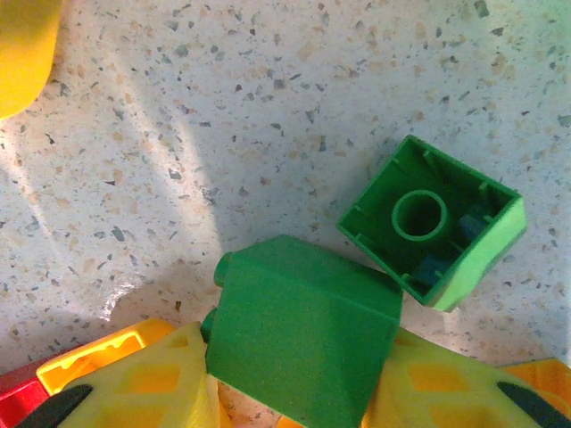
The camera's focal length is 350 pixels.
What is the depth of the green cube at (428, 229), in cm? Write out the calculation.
Physical size ≈ 3.1 cm
Endpoints: (391, 276), (475, 171)
Apparent size = √((475 - 391)² + (276 - 171)²) = 134 px
Depth = focal length · physical size / apparent size = 350 · 3.1 / 134 = 8.1 cm
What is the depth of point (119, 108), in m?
0.102
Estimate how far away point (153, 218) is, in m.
0.108
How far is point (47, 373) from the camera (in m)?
0.093
